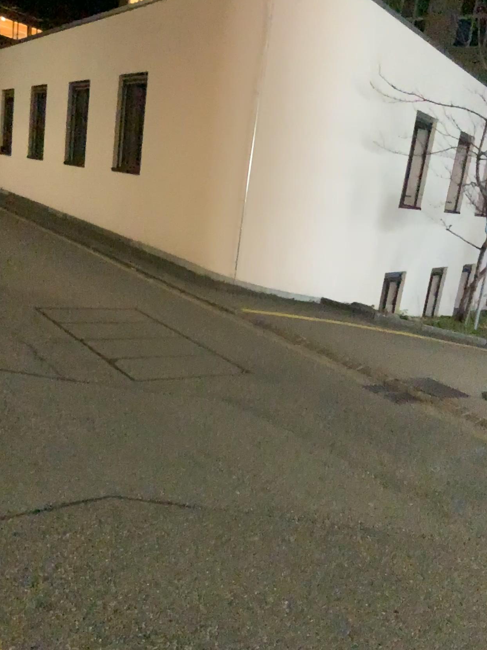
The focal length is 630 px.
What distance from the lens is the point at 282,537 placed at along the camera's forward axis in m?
3.03

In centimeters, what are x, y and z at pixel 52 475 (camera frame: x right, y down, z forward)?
(-98, 77, 321)

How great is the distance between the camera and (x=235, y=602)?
249 centimetres

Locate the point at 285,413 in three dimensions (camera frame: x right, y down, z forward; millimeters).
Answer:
(315, 666, 4724)

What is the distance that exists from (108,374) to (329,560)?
248 cm

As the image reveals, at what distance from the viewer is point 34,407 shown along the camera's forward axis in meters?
3.98

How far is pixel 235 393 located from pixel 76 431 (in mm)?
1525

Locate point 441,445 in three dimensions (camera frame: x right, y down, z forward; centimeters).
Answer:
(147, 90, 469)

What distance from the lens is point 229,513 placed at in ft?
10.3

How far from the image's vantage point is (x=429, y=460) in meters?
4.34

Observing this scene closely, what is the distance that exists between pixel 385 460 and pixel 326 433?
471mm

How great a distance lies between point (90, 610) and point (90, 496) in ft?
2.76

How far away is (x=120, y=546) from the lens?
2.72 metres

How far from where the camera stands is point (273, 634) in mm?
2355

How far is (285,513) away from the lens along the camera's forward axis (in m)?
3.25

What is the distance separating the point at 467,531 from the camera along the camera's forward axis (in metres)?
3.40
